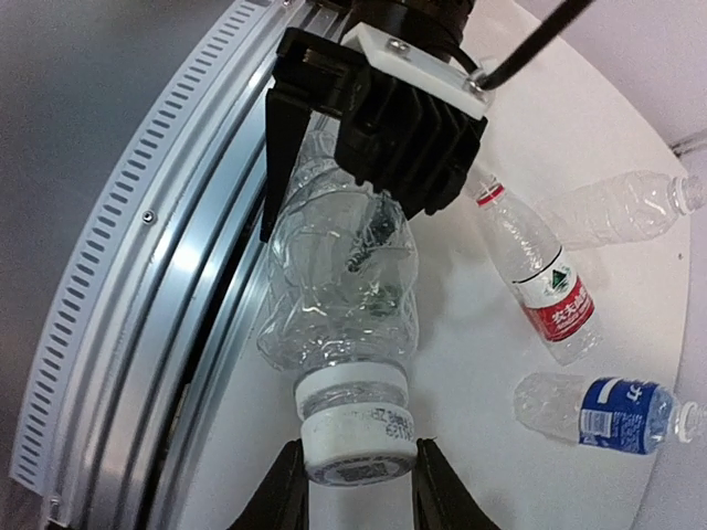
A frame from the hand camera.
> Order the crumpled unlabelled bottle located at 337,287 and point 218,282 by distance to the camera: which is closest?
crumpled unlabelled bottle located at 337,287
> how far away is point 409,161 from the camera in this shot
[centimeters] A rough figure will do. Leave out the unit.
9
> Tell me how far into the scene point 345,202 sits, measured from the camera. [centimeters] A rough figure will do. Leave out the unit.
13
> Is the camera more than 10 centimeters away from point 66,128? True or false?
true
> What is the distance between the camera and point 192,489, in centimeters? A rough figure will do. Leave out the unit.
26
